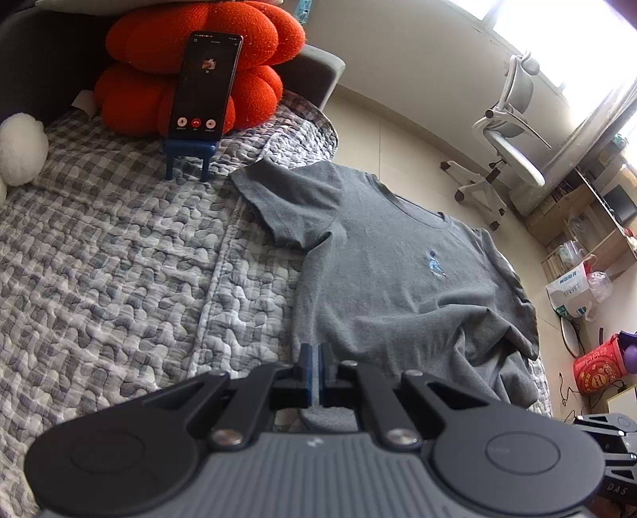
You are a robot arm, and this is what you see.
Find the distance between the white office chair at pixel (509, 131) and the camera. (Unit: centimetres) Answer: 139 cm.
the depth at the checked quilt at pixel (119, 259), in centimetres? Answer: 28 cm.
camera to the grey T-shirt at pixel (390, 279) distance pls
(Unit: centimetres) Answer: 38 cm.
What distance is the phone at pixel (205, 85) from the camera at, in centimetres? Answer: 31 cm.
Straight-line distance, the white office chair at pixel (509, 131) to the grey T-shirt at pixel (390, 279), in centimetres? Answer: 178 cm.
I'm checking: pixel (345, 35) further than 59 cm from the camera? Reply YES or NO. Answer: YES.
